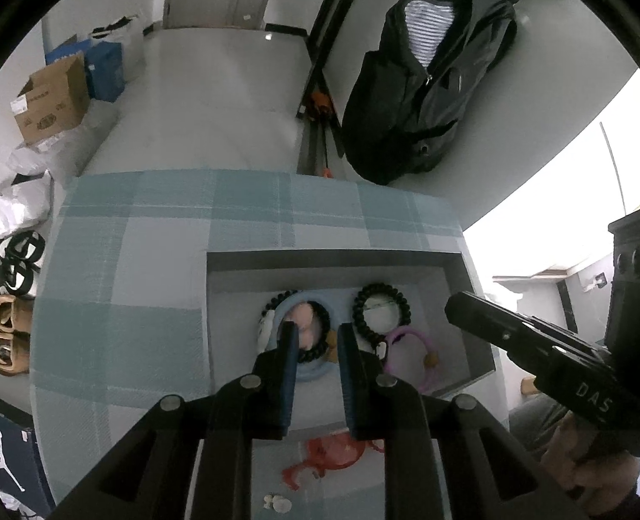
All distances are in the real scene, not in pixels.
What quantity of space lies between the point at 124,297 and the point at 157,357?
5.1cm

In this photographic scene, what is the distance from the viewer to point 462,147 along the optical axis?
16.00 inches

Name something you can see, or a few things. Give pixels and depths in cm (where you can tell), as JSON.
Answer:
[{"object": "long black bar", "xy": [529, 343], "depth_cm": 8.7}, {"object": "pink charm", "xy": [305, 318], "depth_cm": 16.7}, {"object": "light blue open bangle", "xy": [311, 370]}, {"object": "shallow grey rectangular box", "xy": [454, 353], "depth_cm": 18.2}, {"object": "small white trinket", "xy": [278, 503]}, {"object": "gold bead", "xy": [432, 359], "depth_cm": 17.8}]

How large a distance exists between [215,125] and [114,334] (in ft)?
3.04

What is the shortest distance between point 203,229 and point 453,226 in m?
0.28

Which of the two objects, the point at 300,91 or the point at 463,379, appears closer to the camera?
the point at 463,379

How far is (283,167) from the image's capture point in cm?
82.8

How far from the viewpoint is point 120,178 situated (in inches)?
7.25

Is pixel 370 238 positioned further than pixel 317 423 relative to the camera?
Yes

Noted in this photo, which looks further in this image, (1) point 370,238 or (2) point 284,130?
(2) point 284,130

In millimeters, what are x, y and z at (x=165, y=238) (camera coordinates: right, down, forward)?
(-120, -17, 179)

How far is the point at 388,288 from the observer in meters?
0.21

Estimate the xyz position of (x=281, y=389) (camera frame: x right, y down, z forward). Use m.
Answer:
(-0.012, 0.040, 0.074)

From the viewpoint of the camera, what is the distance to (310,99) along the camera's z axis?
93.3cm

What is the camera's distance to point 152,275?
16.4 centimetres

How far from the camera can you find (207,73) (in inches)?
39.12

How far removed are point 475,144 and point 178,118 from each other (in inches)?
38.49

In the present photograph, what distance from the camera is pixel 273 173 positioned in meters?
0.24
